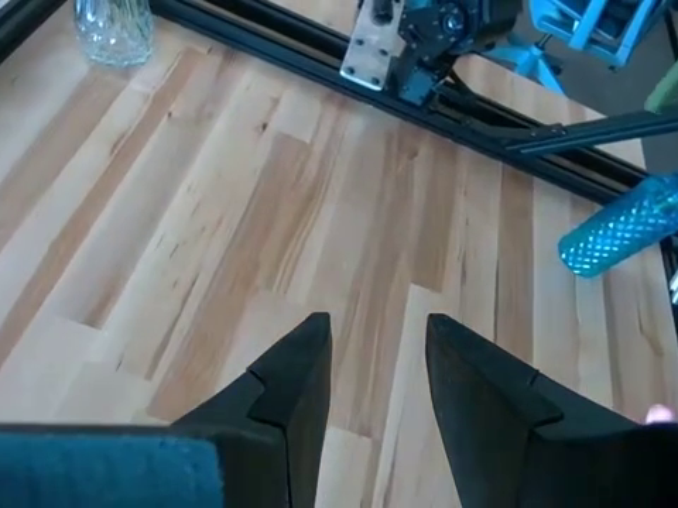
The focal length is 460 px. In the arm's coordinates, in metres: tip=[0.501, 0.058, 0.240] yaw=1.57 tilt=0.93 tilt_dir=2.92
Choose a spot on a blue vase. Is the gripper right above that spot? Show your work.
Blue vase: at (651, 212)
Going straight down, the gripper lands at: (259, 466)
Offset right in the image ≈ 0.324 m
Offset up in the image ≈ 0.208 m
Image right, in the arm's axes = (cos(yaw), sin(yaw)) = (cos(1.57), sin(1.57)) = (0.001, 1.000)
Image up, in the arm's axes = (-sin(yaw), cos(yaw)) = (-1.000, 0.001)
Move = offset right × image right + offset up × image up = 0.324 × (0.001, 1.000) + 0.208 × (-1.000, 0.001) = (-0.208, 0.324) m
Goal = tip + move = (0.501, 0.058) + (-0.208, 0.324) = (0.293, 0.382) m
Length of the move = √((-0.208)² + 0.324²) = 0.385 m
Lined up (within 0.02 m)? 0.385 ≥ 0.02, so no
